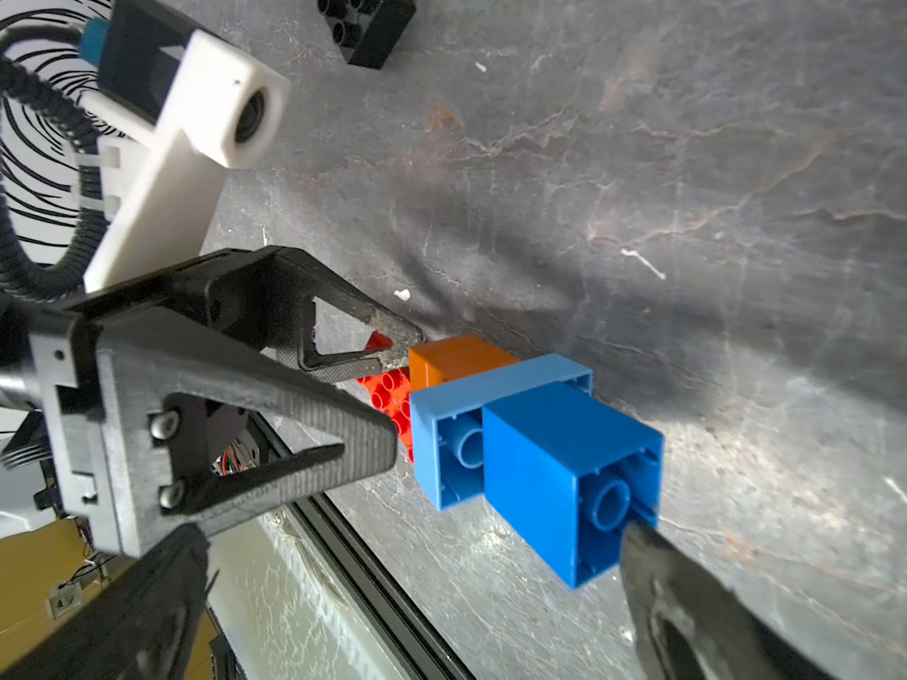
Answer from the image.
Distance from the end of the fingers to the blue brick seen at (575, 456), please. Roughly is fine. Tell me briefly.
The blue brick seen at (575, 456) sits 4 cm from the gripper's fingertips.
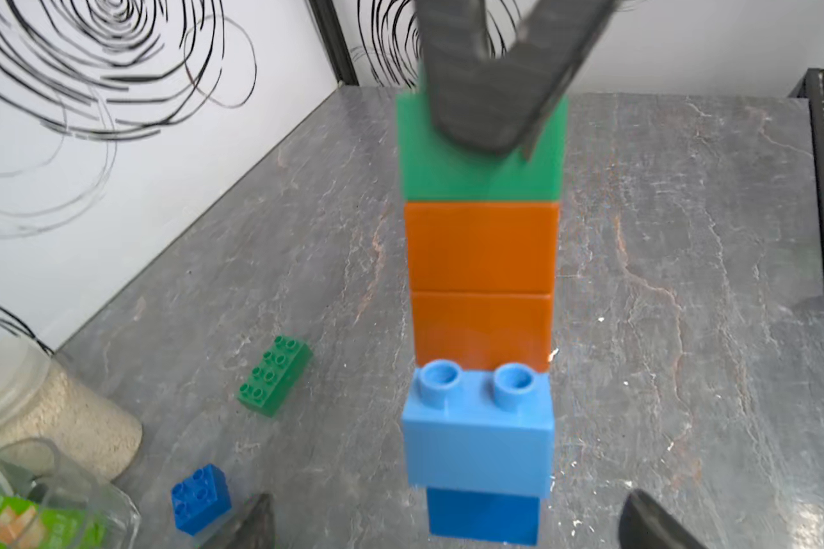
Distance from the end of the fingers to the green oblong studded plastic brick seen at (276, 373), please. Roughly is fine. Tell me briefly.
The green oblong studded plastic brick seen at (276, 373) sits 32 cm from the gripper's fingertips.
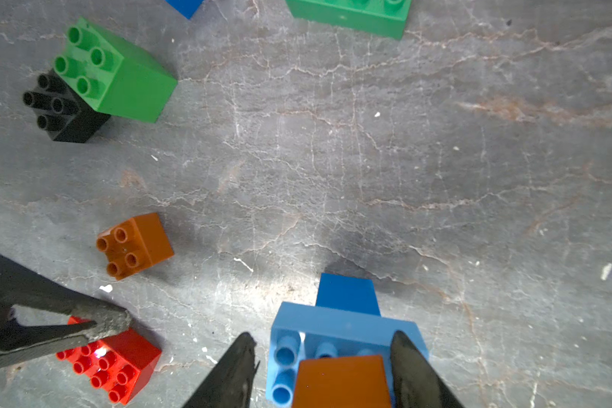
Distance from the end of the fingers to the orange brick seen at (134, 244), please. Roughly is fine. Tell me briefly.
The orange brick seen at (134, 244) sits 14 cm from the gripper's fingertips.
